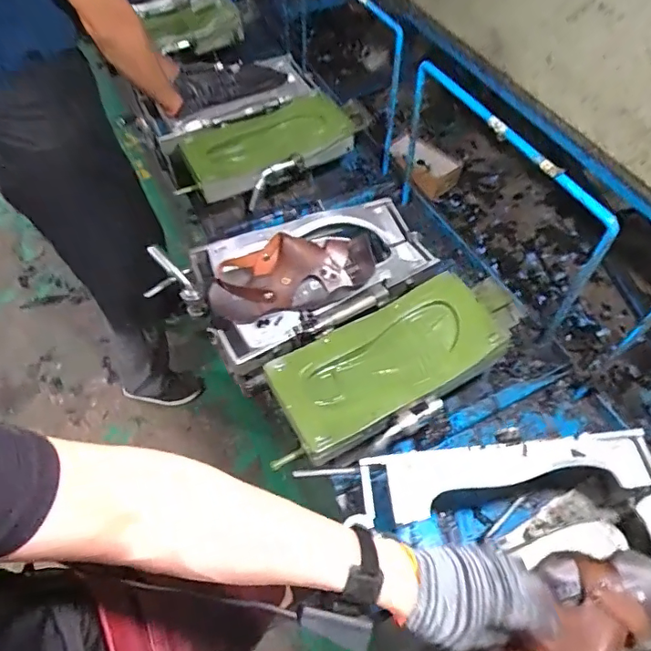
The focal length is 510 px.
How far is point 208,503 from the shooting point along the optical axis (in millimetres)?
414

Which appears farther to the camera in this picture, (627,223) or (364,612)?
(627,223)

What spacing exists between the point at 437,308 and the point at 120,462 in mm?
616

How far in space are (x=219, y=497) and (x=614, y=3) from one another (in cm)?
154.4

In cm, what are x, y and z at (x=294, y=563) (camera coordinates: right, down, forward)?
(-2.7, 20.4, 43.5)

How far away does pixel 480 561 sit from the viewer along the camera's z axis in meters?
0.508

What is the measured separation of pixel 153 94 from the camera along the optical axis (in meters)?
1.103

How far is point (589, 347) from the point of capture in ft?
6.139

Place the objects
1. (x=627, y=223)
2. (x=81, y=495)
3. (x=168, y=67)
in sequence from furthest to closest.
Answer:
(x=627, y=223) > (x=168, y=67) > (x=81, y=495)

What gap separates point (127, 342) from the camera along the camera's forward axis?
1854 millimetres

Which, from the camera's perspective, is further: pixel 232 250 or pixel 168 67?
pixel 168 67

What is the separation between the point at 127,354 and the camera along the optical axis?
184.3 cm

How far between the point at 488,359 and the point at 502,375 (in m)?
0.185

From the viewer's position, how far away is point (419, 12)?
5.763ft

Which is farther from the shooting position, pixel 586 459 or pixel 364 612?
pixel 586 459

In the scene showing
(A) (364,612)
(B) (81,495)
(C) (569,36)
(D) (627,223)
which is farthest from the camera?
(D) (627,223)

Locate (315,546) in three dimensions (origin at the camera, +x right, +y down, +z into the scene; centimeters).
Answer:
(-0.9, 19.7, 45.2)

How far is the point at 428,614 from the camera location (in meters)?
0.469

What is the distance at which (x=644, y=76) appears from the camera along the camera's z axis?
128.9 cm

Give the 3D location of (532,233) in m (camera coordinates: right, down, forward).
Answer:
(0.912, -0.403, 2.231)

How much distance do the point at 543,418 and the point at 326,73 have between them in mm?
2307

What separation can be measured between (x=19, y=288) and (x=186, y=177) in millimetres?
1290

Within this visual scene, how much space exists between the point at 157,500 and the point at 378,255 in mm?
638
